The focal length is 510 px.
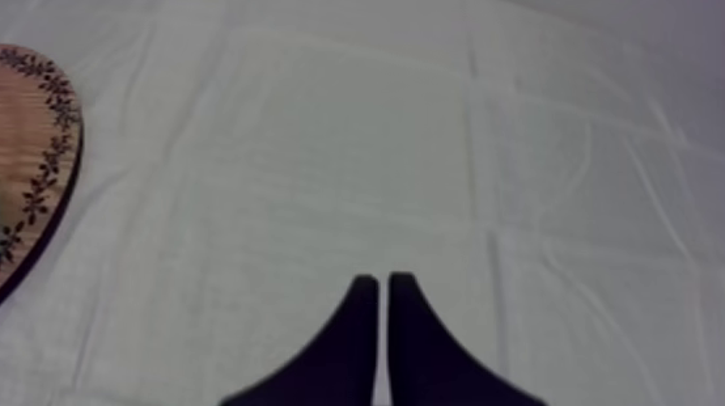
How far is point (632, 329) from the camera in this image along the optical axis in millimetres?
311

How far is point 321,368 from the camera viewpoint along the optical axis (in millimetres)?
71

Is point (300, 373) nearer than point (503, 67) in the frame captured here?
Yes

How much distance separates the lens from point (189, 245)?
0.990 ft

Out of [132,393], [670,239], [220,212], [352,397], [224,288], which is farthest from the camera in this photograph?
[670,239]

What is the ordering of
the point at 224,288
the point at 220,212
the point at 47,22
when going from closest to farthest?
the point at 224,288, the point at 220,212, the point at 47,22

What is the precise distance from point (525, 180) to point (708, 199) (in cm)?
21.7

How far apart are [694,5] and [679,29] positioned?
4.2cm

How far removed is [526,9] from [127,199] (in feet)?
1.694

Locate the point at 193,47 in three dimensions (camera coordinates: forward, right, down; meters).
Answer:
(0.430, -0.156, -0.140)

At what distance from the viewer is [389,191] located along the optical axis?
35.7 centimetres

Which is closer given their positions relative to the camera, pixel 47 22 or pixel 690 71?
pixel 47 22

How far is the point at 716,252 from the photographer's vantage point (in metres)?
0.378

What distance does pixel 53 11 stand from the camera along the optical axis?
0.444m

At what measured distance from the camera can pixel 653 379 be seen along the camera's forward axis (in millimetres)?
287

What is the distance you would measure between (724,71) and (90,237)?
80.9 centimetres

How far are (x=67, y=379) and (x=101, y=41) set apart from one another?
1.059ft

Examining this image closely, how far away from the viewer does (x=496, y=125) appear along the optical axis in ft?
1.405

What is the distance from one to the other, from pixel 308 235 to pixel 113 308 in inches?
5.13

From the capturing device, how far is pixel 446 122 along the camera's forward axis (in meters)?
0.419

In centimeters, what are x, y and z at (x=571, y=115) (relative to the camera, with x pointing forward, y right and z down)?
(46.0, 20.2, -8.5)

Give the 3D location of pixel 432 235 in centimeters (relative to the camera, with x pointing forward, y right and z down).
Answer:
(33.9, 4.7, 2.1)
